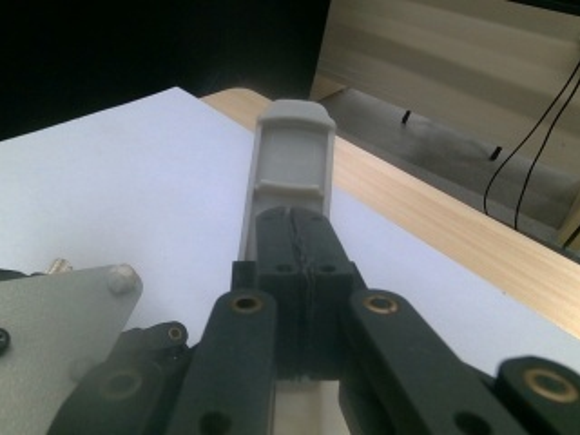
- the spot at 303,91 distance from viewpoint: 1.33 m
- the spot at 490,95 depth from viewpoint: 1.24 m
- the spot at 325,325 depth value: 0.08 m
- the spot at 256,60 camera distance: 1.04 m
